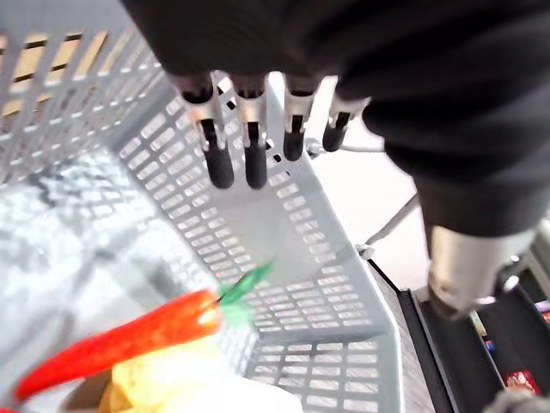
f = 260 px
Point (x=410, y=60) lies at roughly 6 centimeters from the camera.
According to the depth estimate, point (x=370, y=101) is 8 centimeters from the camera.
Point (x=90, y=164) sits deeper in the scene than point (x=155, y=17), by 19 centimeters.
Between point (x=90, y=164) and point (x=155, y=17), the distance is 24 centimeters.
